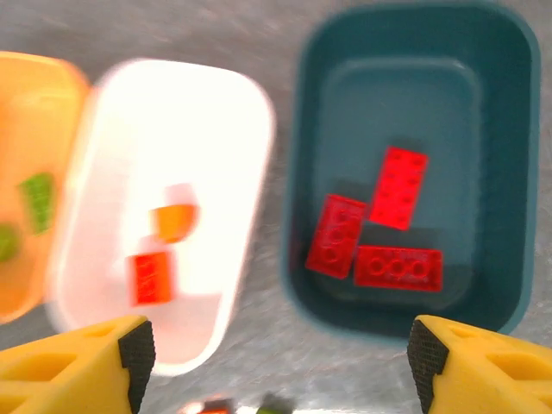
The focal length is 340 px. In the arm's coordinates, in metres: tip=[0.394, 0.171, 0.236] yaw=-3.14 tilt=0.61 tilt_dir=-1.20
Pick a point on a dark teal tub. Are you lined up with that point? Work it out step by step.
Dark teal tub: at (405, 103)
Spot straight below the gripper: (337, 271)
Gap right in the image ≈ 0.062 m
Gap up in the image ≈ 0.146 m
Image right, in the arm's axes = (cos(yaw), sin(yaw)) = (cos(-3.14), sin(-3.14)) = (-1.000, -0.002)
Image up, in the arm's axes = (-sin(yaw), cos(yaw)) = (0.002, -1.000)
Move = gap right × image right + gap up × image up = 0.062 × (-1.000, -0.002) + 0.146 × (0.002, -1.000) = (-0.062, -0.146) m
Target = tip + move = (0.394, 0.171) + (-0.062, -0.146) = (0.332, 0.025) m
Length of the move = √((-0.062)² + (-0.146)²) = 0.159 m
Lined up (within 0.02 m)? 0.159 ≥ 0.02, so no
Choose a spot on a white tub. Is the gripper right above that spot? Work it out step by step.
White tub: at (172, 121)
Spot straight below the gripper: (337, 271)
Gap right in the image ≈ -0.165 m
Gap up in the image ≈ 0.148 m
Image right, in the arm's axes = (cos(yaw), sin(yaw)) = (cos(-3.14), sin(-3.14)) = (-1.000, -0.002)
Image up, in the arm's axes = (-sin(yaw), cos(yaw)) = (0.002, -1.000)
Move = gap right × image right + gap up × image up = -0.165 × (-1.000, -0.002) + 0.148 × (0.002, -1.000) = (0.165, -0.148) m
Target = tip + move = (0.394, 0.171) + (0.165, -0.148) = (0.559, 0.023) m
Length of the move = √(0.165² + (-0.148)²) = 0.222 m
Lined up (within 0.02 m)? 0.222 ≥ 0.02, so no
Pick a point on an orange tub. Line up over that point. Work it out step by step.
Orange tub: at (43, 112)
Spot straight below the gripper: (337, 271)
Gap right in the image ≈ -0.328 m
Gap up in the image ≈ 0.172 m
Image right, in the arm's axes = (cos(yaw), sin(yaw)) = (cos(-3.14), sin(-3.14)) = (-1.000, -0.002)
Image up, in the arm's axes = (-sin(yaw), cos(yaw)) = (0.002, -1.000)
Move = gap right × image right + gap up × image up = -0.328 × (-1.000, -0.002) + 0.172 × (0.002, -1.000) = (0.328, -0.171) m
Target = tip + move = (0.394, 0.171) + (0.328, -0.171) = (0.722, 0.000) m
Length of the move = √(0.328² + (-0.171)²) = 0.370 m
Lined up to begin with (within 0.02 m)? 0.370 ≥ 0.02, so no
